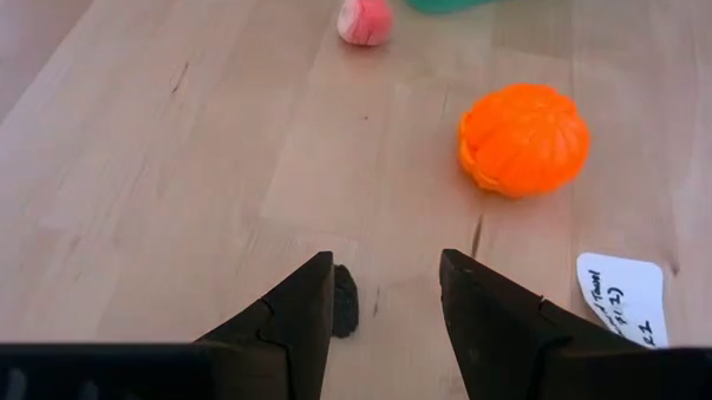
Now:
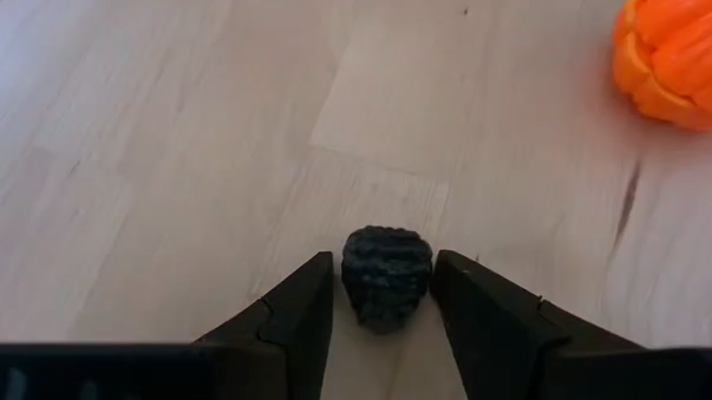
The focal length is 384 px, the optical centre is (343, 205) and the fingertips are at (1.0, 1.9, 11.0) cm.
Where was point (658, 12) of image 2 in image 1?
[477, 127]
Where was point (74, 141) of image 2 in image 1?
[75, 221]
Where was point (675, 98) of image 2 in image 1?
[490, 179]
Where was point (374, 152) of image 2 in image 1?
[306, 220]
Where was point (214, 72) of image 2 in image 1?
[186, 167]
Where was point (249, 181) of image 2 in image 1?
[214, 245]
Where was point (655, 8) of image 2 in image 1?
[475, 124]
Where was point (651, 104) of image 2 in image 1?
[482, 182]
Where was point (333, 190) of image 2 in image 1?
[277, 248]
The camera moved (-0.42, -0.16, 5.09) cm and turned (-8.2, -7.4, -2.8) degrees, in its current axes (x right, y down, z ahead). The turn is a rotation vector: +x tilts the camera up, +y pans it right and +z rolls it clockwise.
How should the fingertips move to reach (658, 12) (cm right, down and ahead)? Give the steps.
Same point in image 1: (477, 127)
Lens distortion: small
Without the rotation = (477, 127) rotated by (8.2, 7.4, 2.8) degrees = (548, 70)
Shift in x = 548 - 658 = -110 px
Pixels from centre = 548 - 343 = 205 px
Depth = (focal length · move right - pixels from centre · move ahead) / shift = (384 · (-0.42) - 205 · 5.09) / (-110) = (-161.28 - 1043.45) / (-110) = -1204.73 / (-110) = 11.0 cm
Right of the camera ≈ 9.2 cm
Down from the camera ≈ -5.7 cm
From the fingertips = (right, down, depth) - fingertips = (9.2, -5.7, 11.0) - (1.0, 1.9, 11.0) = (8.2, -7.6, 0.0) cm
Between the fingers? no
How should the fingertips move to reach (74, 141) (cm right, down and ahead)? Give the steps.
Same point in image 1: (75, 221)
Lens distortion: small
Without the rotation = (75, 221) rotated by (8.2, 7.4, 2.8) degrees = (142, 156)
Shift in x = 142 - 74 = 68 px
Pixels from centre = 142 - 343 = -201 px
Depth = (focal length · move right - pixels from centre · move ahead) / shift = (384 · (-0.42) - (-201) · 5.09) / 68 = (-161.28 - (-1023.09)) / 68 = 861.81 / 68 = 12.7 cm
Right of the camera = (x - centre x) · depth / focal length = (74 - 343) · 12.7 / 384 = -8.9 cm
Down from the camera = (y - centre y) · depth / focal length = (141 - 205) · 12.7 / 384 = -2.1 cm
From the fingertips = (right, down, depth) - fingertips = (-8.9, -2.1, 12.7) - (1.0, 1.9, 11.0) = (-9.9, -4.0, 1.7) cm
Between the fingers? no
